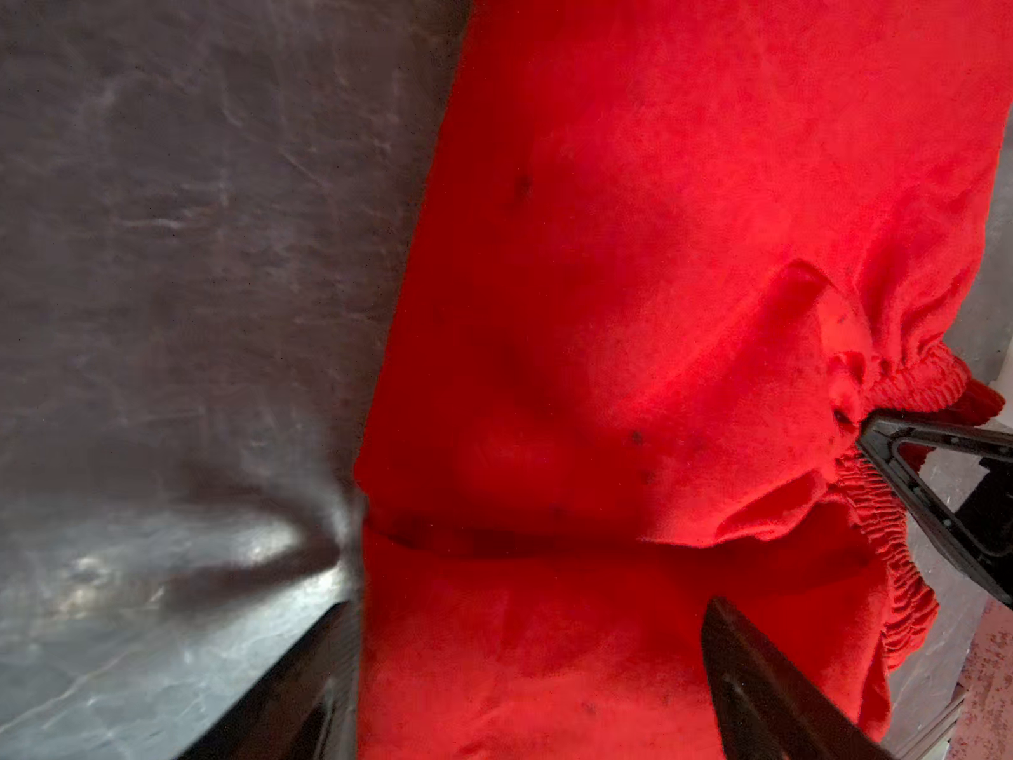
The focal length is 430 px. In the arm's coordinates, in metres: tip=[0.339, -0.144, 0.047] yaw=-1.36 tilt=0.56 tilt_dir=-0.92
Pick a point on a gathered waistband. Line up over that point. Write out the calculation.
Gathered waistband: at (900, 389)
Going straight down, the gripper lands at: (462, 536)
Offset right in the image ≈ 0.202 m
Offset up in the image ≈ 0.022 m
Image right, in the arm's axes = (cos(yaw), sin(yaw)) = (cos(-1.36), sin(-1.36)) = (0.209, -0.978)
Image up, in the arm's axes = (-sin(yaw), cos(yaw)) = (0.978, 0.209)
Move = offset right × image right + offset up × image up = 0.202 × (0.209, -0.978) + 0.022 × (0.978, 0.209) = (0.064, -0.193) m
Target = tip + move = (0.339, -0.144) + (0.064, -0.193) = (0.403, -0.337) m
Length of the move = √(0.064² + (-0.193)²) = 0.203 m
Lined up already (within 0.02 m)? 0.203 ≥ 0.02, so no
